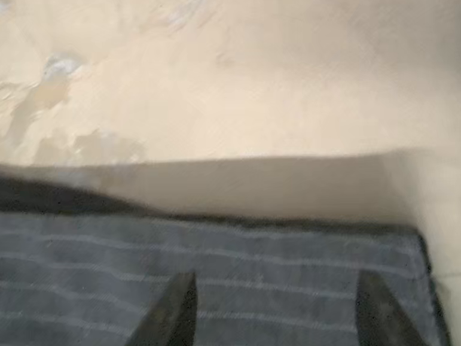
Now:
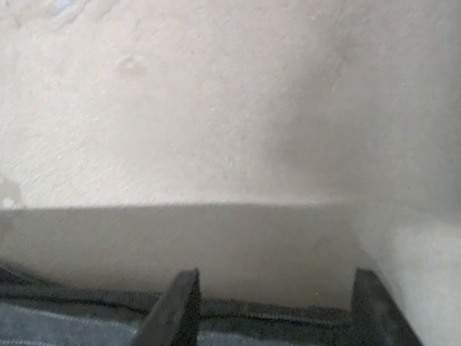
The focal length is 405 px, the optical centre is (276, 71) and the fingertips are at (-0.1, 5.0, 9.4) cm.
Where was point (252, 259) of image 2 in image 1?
[313, 194]
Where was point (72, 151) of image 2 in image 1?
[181, 120]
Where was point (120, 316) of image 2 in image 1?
[227, 224]
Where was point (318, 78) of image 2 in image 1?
[359, 65]
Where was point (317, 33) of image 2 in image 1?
[357, 33]
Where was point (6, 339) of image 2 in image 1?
[144, 245]
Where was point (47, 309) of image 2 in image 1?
[175, 220]
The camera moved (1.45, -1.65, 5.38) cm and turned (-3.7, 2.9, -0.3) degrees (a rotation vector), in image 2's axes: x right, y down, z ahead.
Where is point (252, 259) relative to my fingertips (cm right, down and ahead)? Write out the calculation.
Same point in image 1: (313, 194)
Lens distortion: small
Without the rotation = (313, 194) rotated by (3.7, -2.9, 0.3) degrees = (291, 166)
Parallax in y = 166 - 259 = -93 px
Pixels from centre = 166 - 71 = 95 px
Depth = (focal length × move down - pixels from centre × move ahead) / parallax = (405 × (-1.65) - 95 × 5.38) / (-93) = (-668.25 - 511.1) / (-93) = -1179.35 / (-93) = 12.7 cm
Right of the camera ≈ -0.8 cm
Down from the camera ≈ 5.5 cm
Offset = (right, down, depth) - fingertips = (-0.8, 5.5, 12.7) - (-0.1, 5.0, 9.4) = (-0.7, 0.5, 3.3) cm
If I closed now, would that point be between the fingertips? no
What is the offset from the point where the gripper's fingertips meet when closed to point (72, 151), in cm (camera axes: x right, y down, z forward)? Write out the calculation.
Same point in image 1: (181, 120)
Lens distortion: small
Without the rotation = (181, 120) rotated by (3.7, -2.9, 0.3) degrees = (160, 94)
Parallax in x = 160 - 72 = 88 px
Pixels from centre = 160 - 276 = -116 px
Depth = (focal length × move right - pixels from centre × move ahead) / parallax = (405 × 1.45 - (-116) × 5.38) / 88 = (587.25 - (-624.08)) / 88 = 1211.33 / 88 = 13.8 cm
Right of the camera ≈ -7.0 cm
Down from the camera ≈ 2.5 cm
Offset = (right, down, depth) - fingertips = (-7.0, 2.5, 13.8) - (-0.1, 5.0, 9.4) = (-6.9, -2.5, 4.4) cm
If I closed now, would that point be between the fingertips? no
